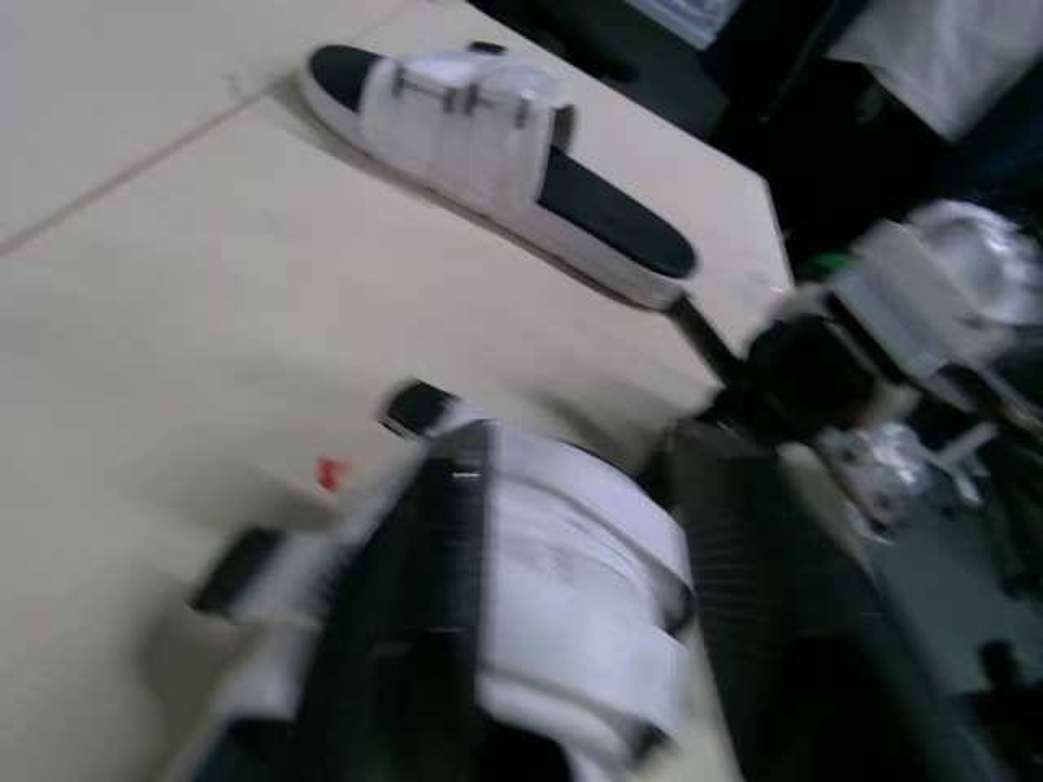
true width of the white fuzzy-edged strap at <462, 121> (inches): 4.0
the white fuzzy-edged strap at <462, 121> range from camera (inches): 13.3
